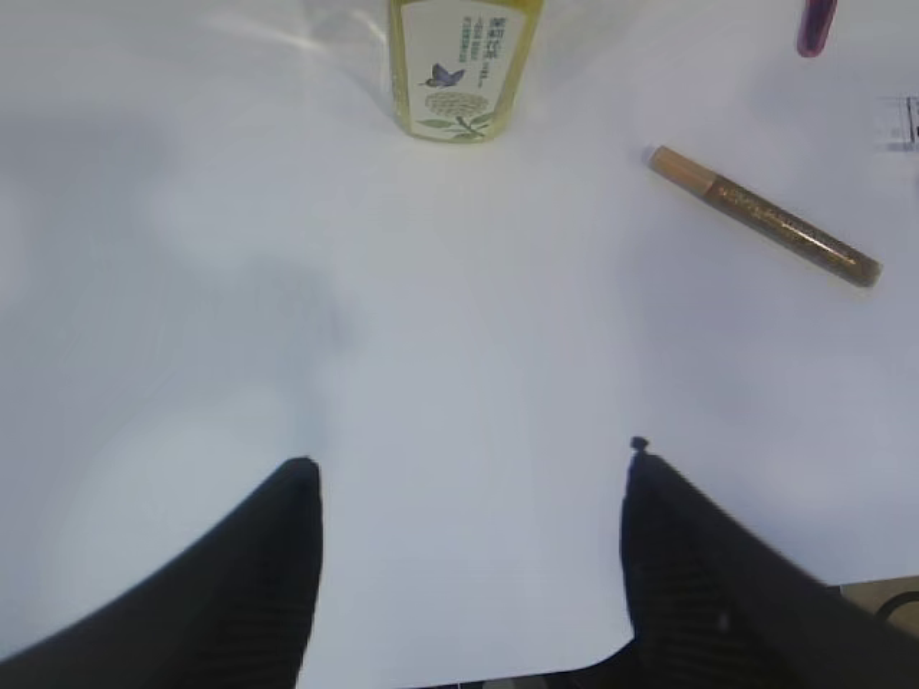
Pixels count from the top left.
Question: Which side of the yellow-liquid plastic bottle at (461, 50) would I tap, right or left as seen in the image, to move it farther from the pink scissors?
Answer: right

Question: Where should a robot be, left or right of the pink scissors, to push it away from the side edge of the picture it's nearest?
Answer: right

